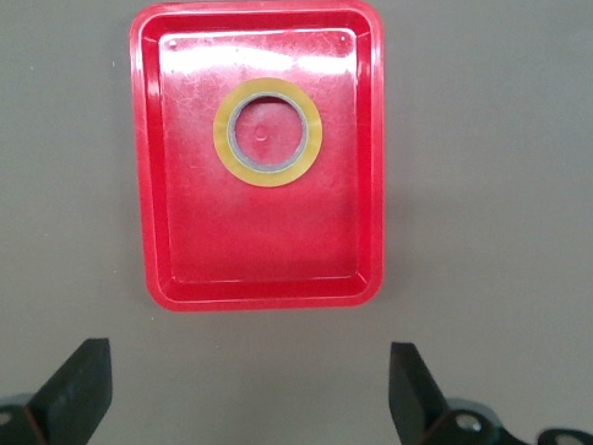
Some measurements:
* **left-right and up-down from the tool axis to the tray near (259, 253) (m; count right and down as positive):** (-0.017, 0.069)
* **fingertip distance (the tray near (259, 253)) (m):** 0.388
